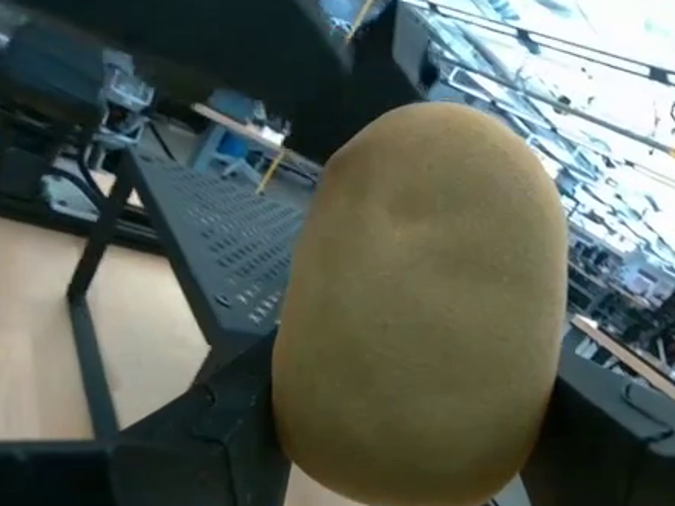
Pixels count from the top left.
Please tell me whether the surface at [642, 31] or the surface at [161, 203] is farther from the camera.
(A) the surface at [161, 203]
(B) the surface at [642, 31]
(B) the surface at [642, 31]
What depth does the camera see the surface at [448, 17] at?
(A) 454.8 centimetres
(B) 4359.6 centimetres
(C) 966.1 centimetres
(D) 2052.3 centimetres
(A) 454.8 centimetres
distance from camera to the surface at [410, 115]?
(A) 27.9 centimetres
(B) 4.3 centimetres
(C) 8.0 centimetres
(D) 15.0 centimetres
(C) 8.0 centimetres
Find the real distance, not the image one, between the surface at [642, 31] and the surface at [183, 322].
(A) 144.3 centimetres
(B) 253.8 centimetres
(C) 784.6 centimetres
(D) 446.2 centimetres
(D) 446.2 centimetres
